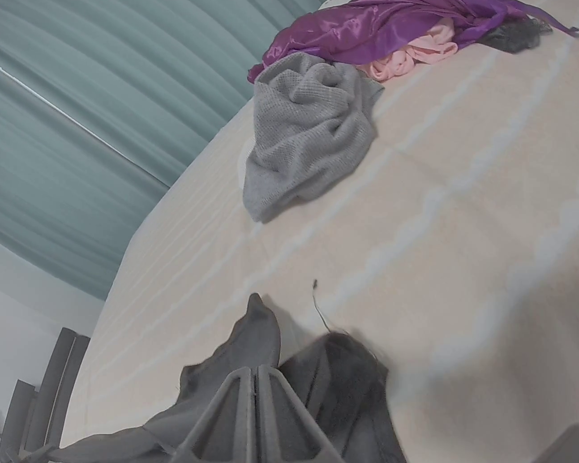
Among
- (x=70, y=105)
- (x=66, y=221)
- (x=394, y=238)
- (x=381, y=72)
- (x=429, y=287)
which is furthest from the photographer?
(x=66, y=221)

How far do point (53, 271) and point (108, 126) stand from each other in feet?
5.633

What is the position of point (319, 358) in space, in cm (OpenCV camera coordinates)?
(2.0, 7.5, 12.8)

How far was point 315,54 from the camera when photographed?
0.254 m

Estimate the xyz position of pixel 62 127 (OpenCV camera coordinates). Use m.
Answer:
(-1.466, -0.752, 1.026)

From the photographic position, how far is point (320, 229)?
0.719 ft

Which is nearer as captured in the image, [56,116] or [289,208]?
[289,208]

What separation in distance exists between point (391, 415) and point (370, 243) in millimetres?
117

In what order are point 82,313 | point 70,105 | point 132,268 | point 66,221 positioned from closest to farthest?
1. point 132,268
2. point 70,105
3. point 66,221
4. point 82,313

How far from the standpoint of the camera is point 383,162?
0.703 ft

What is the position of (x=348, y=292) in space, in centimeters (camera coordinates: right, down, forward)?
(4.3, 4.3, 16.5)

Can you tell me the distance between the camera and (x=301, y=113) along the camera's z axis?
0.741 ft

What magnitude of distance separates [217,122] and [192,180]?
75.3 cm

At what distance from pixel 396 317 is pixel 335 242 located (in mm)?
83

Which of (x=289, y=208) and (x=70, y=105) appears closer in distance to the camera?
(x=289, y=208)

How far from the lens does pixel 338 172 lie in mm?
228

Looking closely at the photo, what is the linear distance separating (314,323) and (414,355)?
7.4 cm

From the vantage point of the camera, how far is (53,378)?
3.510 feet

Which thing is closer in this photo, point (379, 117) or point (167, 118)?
point (379, 117)

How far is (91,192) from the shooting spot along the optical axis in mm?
1353

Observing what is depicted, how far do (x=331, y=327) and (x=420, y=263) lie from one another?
0.073 metres

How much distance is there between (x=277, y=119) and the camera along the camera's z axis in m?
0.240

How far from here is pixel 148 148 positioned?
1.286 m
